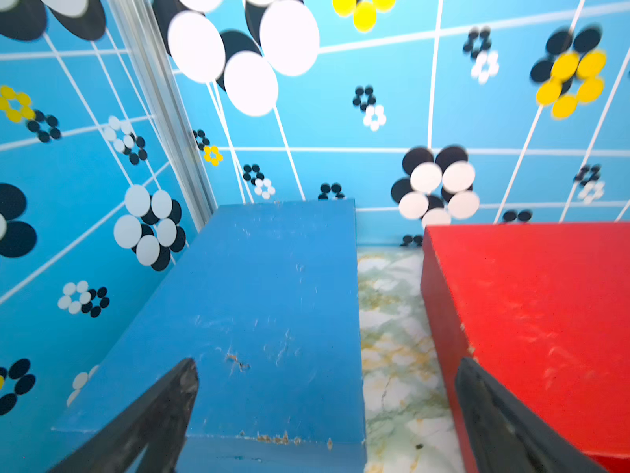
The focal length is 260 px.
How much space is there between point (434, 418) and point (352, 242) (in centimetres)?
20.6

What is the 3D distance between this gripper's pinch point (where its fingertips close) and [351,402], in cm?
13.4

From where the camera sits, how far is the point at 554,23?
33.2 centimetres

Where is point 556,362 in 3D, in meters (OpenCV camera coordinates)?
(0.192, 0.094, 0.211)

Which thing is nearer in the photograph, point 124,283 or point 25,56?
point 25,56

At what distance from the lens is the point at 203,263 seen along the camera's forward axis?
1.205 feet

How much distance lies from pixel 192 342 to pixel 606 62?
0.628 m

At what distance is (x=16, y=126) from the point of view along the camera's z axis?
26.7 cm

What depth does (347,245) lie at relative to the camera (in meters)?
0.354

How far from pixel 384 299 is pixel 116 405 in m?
0.343

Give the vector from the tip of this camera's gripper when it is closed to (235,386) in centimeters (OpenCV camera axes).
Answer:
(-6.9, 7.1, 13.1)

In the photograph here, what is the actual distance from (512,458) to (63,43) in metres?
0.492

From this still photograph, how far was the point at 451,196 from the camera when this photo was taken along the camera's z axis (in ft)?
1.602

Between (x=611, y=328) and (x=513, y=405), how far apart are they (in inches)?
10.07

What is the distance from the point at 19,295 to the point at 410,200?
0.547 meters

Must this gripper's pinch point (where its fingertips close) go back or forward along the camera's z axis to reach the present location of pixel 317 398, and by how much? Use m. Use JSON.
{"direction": "forward", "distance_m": 0.116}

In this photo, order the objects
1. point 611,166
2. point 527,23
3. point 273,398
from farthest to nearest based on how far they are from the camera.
point 611,166 → point 527,23 → point 273,398

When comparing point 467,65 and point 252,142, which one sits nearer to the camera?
point 467,65

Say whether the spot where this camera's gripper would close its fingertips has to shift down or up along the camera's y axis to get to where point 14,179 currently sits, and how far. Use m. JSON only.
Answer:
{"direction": "up", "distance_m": 0.099}

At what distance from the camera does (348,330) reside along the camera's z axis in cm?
25.5

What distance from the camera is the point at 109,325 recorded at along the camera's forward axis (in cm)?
37.7

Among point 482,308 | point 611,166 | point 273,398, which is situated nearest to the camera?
point 273,398

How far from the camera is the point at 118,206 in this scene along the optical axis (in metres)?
0.384

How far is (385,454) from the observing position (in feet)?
0.915

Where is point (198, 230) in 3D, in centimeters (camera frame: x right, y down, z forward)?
(-24.6, -1.4, 56.7)

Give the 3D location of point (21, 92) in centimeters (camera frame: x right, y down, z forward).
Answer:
(-29.8, -13.7, 26.9)

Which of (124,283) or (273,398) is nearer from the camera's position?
(273,398)
